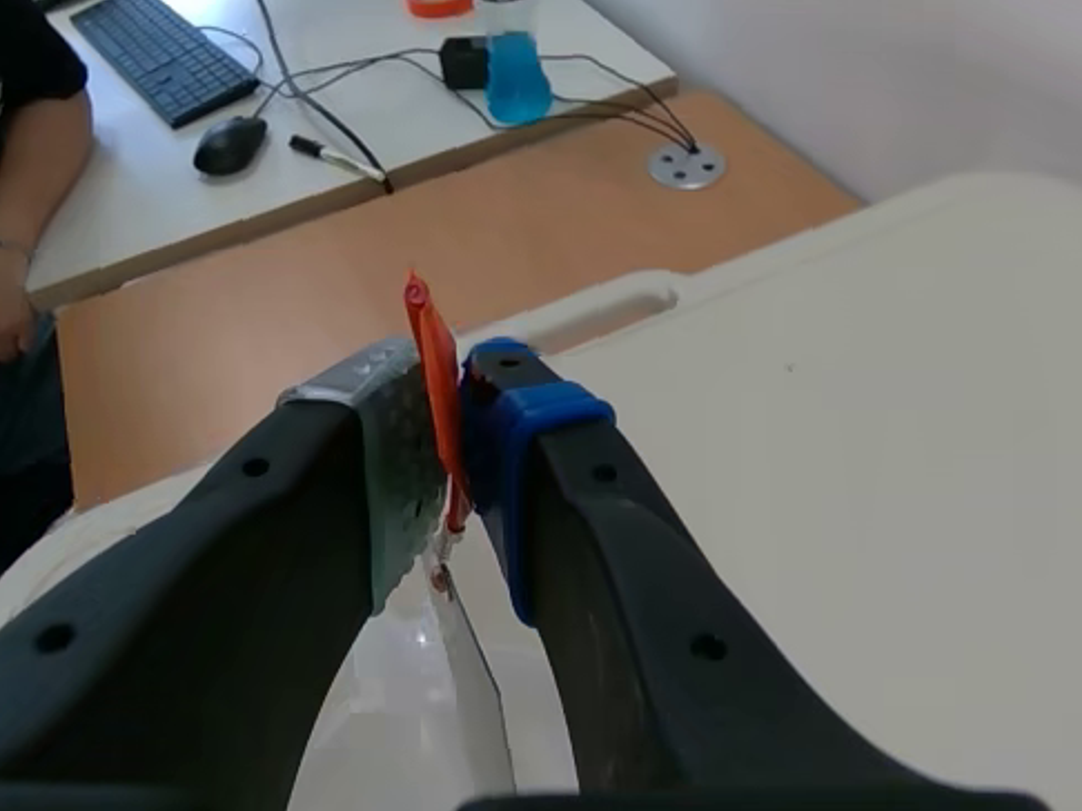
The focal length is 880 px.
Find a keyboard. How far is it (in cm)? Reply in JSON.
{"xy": [183, 76], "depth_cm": 103.8}
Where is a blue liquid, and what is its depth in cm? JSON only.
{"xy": [519, 94], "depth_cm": 91.9}
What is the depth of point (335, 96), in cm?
99.7
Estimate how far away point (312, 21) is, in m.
1.149
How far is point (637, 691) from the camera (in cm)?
6.3
